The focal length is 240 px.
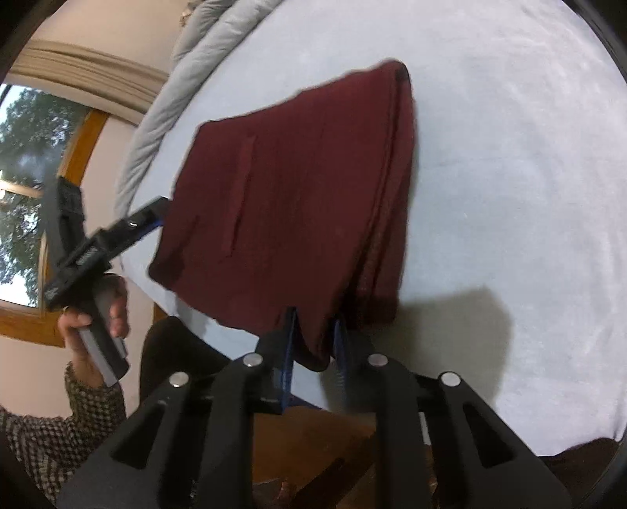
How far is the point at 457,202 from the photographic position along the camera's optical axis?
140 millimetres

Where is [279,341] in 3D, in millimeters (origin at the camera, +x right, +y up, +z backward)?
(-13, -31, -86)

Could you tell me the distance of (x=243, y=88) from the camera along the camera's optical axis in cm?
37.5

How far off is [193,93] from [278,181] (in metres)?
0.694

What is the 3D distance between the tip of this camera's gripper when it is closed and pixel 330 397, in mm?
98

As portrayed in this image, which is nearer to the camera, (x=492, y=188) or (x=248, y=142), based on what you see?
(x=492, y=188)

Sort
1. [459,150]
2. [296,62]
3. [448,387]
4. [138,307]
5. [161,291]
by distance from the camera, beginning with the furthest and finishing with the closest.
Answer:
[138,307]
[161,291]
[296,62]
[459,150]
[448,387]

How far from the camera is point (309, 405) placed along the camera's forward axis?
19.2 cm

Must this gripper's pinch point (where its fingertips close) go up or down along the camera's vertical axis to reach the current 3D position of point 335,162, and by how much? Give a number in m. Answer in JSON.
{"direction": "up", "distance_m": 0.095}

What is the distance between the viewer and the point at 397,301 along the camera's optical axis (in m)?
0.157

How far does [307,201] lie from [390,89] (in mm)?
91

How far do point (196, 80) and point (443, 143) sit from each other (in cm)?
74.1

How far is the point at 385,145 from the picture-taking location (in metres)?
0.119

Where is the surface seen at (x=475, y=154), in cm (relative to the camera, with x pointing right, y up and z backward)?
(11.5, 7.5, -13.4)

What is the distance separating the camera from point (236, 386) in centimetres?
6.0

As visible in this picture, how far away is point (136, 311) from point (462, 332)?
1.475 m

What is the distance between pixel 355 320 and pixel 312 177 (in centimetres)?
9.3

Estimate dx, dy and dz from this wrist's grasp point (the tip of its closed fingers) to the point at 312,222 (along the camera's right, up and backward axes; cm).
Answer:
(-0.3, 5.8, -1.6)

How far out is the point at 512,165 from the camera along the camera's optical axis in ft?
0.377

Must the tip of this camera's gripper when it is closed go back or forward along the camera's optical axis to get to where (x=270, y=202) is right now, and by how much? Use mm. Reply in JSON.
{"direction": "forward", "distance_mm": 44}

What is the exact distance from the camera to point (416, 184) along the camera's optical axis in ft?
0.531

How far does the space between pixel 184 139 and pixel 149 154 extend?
0.218 metres

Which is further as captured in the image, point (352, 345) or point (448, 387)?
point (352, 345)

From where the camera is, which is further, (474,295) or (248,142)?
(248,142)

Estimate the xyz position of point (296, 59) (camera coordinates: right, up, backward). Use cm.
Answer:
(-3.0, 32.4, -29.3)

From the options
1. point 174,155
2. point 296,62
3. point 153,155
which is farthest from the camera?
point 153,155

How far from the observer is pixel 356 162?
0.130m
